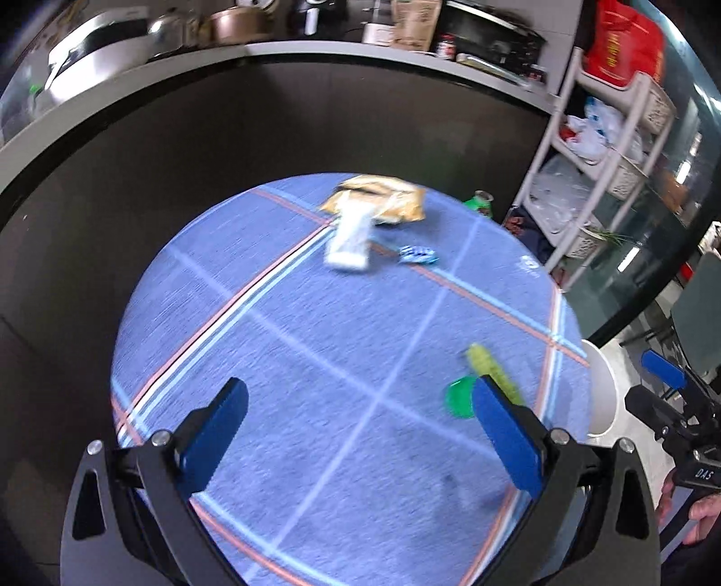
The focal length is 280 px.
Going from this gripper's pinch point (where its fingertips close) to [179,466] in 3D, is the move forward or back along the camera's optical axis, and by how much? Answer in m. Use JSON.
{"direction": "back", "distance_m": 0.074}

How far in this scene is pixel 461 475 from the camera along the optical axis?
0.605 feet

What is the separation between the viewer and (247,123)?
84.9 centimetres

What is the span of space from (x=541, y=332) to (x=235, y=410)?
0.330 metres

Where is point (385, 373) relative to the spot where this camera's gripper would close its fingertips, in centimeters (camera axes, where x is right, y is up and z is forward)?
(2.2, -3.0, 10.7)

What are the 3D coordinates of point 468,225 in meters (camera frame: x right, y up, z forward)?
(0.165, 0.114, 0.393)

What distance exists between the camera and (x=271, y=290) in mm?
275

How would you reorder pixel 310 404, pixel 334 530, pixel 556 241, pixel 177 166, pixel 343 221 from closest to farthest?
pixel 334 530, pixel 310 404, pixel 343 221, pixel 177 166, pixel 556 241

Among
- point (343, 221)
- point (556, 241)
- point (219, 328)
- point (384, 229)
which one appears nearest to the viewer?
point (219, 328)

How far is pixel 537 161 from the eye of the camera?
78.0 centimetres

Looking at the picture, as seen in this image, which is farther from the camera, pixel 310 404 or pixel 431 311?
pixel 431 311

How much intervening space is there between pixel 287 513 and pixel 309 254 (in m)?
0.262

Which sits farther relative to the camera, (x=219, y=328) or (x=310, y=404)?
(x=219, y=328)

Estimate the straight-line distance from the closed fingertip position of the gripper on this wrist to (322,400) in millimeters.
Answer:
102

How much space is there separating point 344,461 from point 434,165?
3.757 feet

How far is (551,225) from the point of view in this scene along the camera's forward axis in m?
0.771

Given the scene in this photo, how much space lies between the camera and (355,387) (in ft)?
0.742

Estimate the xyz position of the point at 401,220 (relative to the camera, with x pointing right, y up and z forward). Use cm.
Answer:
(5.1, 10.0, 33.6)

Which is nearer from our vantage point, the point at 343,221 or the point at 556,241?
the point at 343,221

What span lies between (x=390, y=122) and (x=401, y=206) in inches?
31.38

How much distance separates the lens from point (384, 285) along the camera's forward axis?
0.299 m

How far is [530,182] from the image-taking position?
33.47 inches

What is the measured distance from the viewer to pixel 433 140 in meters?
0.951

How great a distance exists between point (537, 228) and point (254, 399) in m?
1.039

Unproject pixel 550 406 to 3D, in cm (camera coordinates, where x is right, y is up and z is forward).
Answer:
(20.0, -11.3, 22.7)

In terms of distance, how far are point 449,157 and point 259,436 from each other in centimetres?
116.6

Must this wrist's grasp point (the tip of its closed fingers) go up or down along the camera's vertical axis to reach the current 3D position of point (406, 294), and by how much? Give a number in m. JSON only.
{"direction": "up", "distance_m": 0.041}
